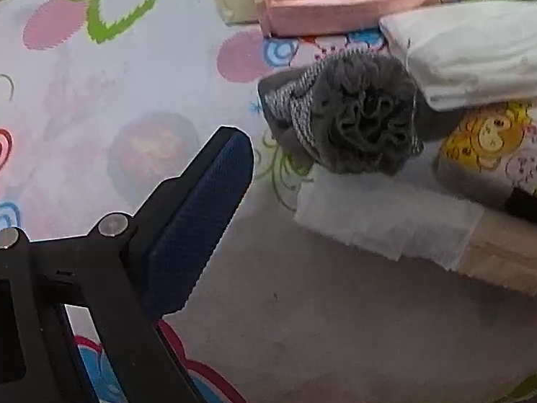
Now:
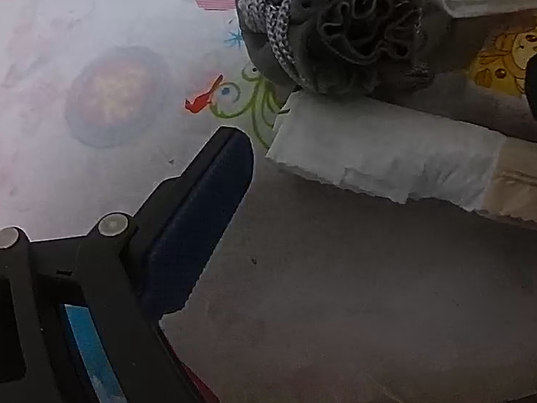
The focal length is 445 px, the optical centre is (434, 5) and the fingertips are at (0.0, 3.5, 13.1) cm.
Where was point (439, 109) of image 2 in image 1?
[429, 184]
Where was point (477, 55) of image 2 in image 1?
[451, 134]
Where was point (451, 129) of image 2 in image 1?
[439, 203]
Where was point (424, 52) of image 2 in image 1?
[413, 139]
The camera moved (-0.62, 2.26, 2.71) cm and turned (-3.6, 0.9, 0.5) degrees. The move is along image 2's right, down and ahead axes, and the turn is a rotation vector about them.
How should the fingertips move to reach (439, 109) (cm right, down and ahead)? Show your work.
Match in image 1: (429, 184)
Lens distortion: too large to triangulate
Estimated depth ≈ 12.5 cm
Right of the camera = (x − centre x) × depth / focal length = (439 − 434) × 12.5 / 445 = 0.1 cm
Down from the camera = (y − centre y) × depth / focal length = (109 − 5) × 12.5 / 445 = 2.9 cm
From the fingertips = (right, down, depth) − fingertips = (0.1, 2.9, 12.5) − (0.0, 3.5, 13.1) = (0.1, -0.6, -0.6) cm
Between the fingers? yes
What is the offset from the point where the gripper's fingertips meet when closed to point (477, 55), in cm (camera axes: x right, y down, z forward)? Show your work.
Match in image 1: (451, 134)
Lens distortion: too large to triangulate
Estimated depth ≈ 12.6 cm
Right of the camera = (x − centre x) × depth / focal length = (477 − 434) × 12.6 / 445 = 1.2 cm
Down from the camera = (y − centre y) × depth / focal length = (55 − 5) × 12.6 / 445 = 1.4 cm
From the fingertips = (right, down, depth) − fingertips = (1.2, 1.4, 12.6) − (0.0, 3.5, 13.1) = (1.2, -2.1, -0.5) cm
Between the fingers? no
